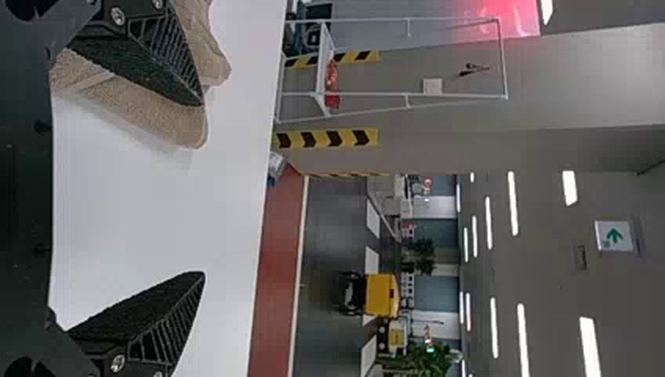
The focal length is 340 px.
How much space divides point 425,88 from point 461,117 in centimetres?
31.7

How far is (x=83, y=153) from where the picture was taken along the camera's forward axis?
306mm

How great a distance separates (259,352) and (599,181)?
131.06 inches

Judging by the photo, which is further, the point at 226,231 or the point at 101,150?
the point at 226,231

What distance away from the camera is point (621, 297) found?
2830 mm

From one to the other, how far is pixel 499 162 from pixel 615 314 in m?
1.777

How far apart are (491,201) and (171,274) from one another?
862.5 cm

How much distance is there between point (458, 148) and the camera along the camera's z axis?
239.7 centimetres

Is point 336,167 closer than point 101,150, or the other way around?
point 101,150

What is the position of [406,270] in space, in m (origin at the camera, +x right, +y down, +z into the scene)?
(2.816, 3.405, 13.824)

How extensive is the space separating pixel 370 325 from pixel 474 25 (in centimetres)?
624.2

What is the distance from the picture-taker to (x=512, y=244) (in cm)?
635.5

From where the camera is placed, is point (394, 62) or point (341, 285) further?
point (341, 285)

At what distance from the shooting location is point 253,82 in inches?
24.16

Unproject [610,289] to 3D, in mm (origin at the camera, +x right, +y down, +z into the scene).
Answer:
(2422, 910, 2990)

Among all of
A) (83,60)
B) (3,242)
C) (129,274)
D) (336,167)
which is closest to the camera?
(3,242)

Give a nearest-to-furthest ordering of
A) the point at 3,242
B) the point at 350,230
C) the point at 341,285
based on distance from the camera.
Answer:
1. the point at 3,242
2. the point at 341,285
3. the point at 350,230

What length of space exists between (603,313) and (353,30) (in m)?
3.357

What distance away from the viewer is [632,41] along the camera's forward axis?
6.789ft

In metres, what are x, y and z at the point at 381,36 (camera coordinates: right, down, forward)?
(0.332, -1.126, 2.548)

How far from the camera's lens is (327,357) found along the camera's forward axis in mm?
3968

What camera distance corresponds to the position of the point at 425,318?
12940 mm

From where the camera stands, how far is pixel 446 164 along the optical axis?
2699 mm
